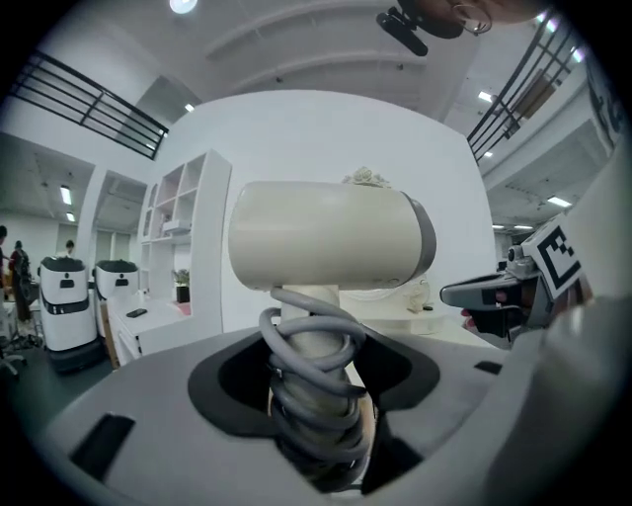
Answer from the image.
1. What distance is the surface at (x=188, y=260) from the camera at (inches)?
It's roughly 41 inches from the lens.
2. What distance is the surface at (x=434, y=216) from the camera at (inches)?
It's roughly 27 inches from the lens.
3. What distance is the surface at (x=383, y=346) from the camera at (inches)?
It's roughly 3 inches from the lens.
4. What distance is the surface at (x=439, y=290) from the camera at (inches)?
It's roughly 25 inches from the lens.
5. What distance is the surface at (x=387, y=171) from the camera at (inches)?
It's roughly 29 inches from the lens.
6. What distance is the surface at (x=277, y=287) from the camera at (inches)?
It's roughly 4 inches from the lens.
